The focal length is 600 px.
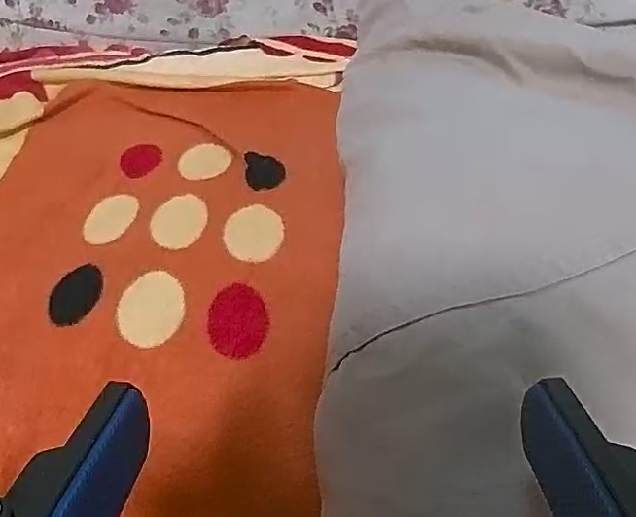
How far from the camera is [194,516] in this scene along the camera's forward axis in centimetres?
18.6

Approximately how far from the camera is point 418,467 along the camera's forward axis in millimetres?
133

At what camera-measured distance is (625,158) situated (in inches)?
7.58

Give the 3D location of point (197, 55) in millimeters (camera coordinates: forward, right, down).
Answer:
(427, -90, -151)

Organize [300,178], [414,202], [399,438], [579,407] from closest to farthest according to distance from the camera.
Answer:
[579,407] < [399,438] < [414,202] < [300,178]

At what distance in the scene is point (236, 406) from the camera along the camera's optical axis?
21.3 centimetres

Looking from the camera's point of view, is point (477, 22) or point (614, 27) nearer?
point (477, 22)

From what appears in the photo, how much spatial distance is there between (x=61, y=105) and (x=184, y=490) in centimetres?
29.1

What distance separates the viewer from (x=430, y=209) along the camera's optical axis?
187 millimetres

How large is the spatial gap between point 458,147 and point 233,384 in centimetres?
11.8

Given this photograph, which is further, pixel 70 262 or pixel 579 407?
pixel 70 262

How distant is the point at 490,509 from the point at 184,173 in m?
0.247

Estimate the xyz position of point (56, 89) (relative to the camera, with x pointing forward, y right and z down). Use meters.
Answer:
(0.406, -0.195, -0.124)

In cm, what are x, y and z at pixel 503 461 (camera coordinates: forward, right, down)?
(12.7, 4.2, 4.6)

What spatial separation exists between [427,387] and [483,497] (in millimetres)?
34

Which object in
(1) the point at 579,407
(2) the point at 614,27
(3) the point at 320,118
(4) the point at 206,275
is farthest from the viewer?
(2) the point at 614,27

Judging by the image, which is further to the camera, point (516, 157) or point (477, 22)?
point (477, 22)

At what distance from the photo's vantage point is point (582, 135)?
20.3 centimetres

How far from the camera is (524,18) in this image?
0.784 ft

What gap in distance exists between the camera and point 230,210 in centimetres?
29.0

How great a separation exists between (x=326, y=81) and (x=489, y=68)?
0.604 ft

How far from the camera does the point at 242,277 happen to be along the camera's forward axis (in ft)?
0.840

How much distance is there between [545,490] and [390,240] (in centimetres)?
10.0
